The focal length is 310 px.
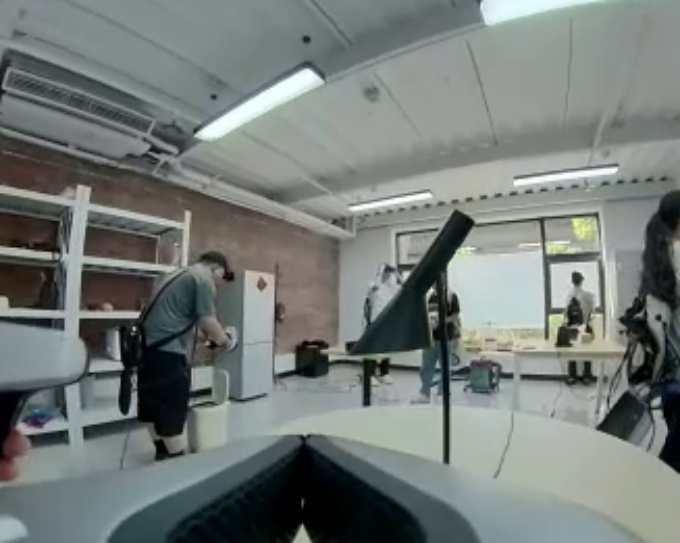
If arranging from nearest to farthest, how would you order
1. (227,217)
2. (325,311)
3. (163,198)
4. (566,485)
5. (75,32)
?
(566,485)
(75,32)
(163,198)
(227,217)
(325,311)

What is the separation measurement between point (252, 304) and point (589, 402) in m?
3.751

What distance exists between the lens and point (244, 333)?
120.71 inches

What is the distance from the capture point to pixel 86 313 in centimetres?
177.3

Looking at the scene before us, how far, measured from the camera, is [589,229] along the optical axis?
12.676ft

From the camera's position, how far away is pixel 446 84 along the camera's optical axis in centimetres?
218.9

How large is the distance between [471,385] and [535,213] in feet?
8.430

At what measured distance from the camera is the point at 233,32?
1.610m

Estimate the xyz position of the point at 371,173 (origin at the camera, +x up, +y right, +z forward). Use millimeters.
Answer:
(1176, 384, 3720)

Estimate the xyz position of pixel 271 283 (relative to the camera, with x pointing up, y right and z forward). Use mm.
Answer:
(-139, -769, 3469)

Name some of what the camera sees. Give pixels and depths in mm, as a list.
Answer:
- lamp (410, 302): 522 mm

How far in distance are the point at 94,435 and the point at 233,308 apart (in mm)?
1774

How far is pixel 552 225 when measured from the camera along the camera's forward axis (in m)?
4.125

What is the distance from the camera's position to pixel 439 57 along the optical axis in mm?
1908

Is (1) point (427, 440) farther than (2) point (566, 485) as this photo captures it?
Yes

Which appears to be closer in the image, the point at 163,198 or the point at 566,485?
the point at 566,485

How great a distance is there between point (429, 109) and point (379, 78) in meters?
0.591

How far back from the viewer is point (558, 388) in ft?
11.094
